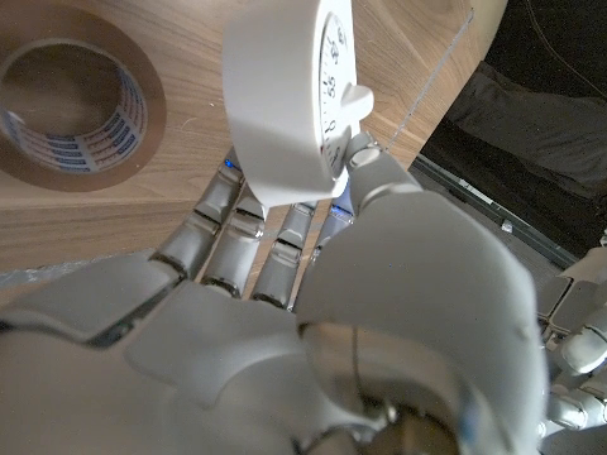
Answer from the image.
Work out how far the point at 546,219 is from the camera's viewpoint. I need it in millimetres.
Roughly 1448 mm from the viewpoint.
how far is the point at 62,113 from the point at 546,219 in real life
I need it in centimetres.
They're about 184 cm apart.
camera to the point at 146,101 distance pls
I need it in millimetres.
I'd estimate 197 mm.
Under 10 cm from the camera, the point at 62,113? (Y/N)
N
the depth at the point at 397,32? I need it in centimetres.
I'd say 43 cm.
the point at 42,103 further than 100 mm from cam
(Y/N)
Y
